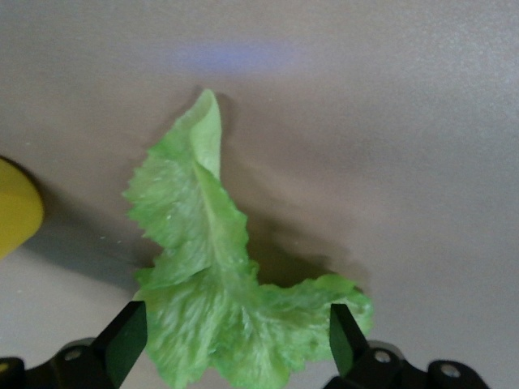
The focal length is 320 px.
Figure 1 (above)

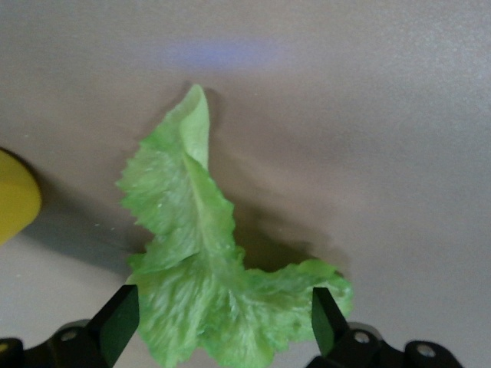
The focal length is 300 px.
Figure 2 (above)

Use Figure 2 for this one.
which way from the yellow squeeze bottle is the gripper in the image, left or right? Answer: right
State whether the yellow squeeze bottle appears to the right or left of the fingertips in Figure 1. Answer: left
